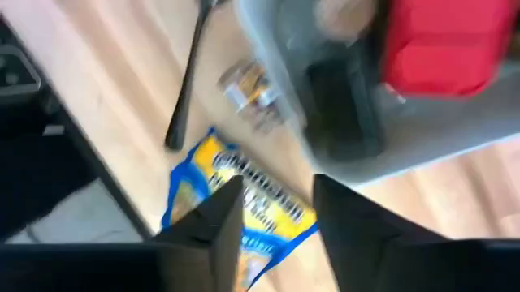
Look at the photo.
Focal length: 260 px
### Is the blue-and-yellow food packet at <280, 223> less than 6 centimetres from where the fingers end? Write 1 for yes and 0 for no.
0

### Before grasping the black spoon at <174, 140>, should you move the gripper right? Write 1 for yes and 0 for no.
0

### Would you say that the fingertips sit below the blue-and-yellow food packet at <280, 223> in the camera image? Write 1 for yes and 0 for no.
0.

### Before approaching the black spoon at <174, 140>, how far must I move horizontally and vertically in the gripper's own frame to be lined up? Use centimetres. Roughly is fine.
Go 9 centimetres left and 3 centimetres down.

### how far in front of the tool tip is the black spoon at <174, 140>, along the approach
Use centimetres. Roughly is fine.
15 centimetres.

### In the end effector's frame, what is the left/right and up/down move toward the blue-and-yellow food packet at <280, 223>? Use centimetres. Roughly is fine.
Right 1 centimetre / down 9 centimetres.

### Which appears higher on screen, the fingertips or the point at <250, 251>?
In the 2D image, the fingertips appear higher than the point at <250, 251>.

